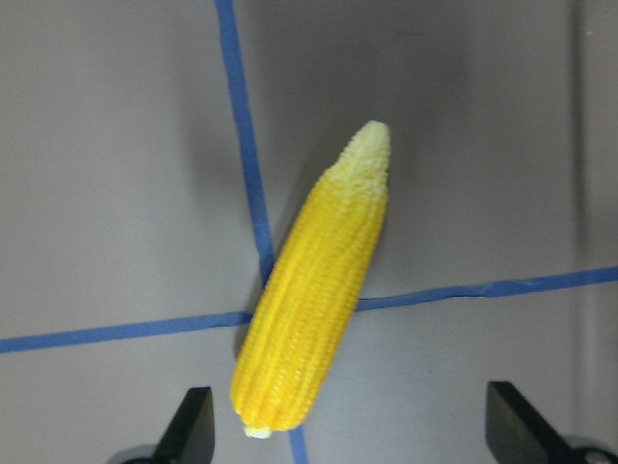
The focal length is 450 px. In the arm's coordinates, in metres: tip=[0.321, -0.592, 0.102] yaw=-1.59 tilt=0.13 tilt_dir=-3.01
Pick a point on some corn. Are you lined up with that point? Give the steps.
Corn: at (314, 290)
Spot straight below the gripper: (332, 304)
Error right in the image ≈ -0.009 m
Error up in the image ≈ 0.009 m
Image right, in the arm's axes = (cos(yaw), sin(yaw)) = (cos(-1.59), sin(-1.59)) = (-0.019, -1.000)
Image up, in the arm's axes = (-sin(yaw), cos(yaw)) = (1.000, -0.019)
Move = error right × image right + error up × image up = -0.009 × (-0.019, -1.000) + 0.009 × (1.000, -0.019) = (0.009, 0.009) m
Goal = tip + move = (0.321, -0.592) + (0.009, 0.009) = (0.330, -0.583) m
Distance to move = √(0.009² + 0.009²) = 0.013 m
Lined up (within 0.02 m)? 0.013 < 0.02, so yes
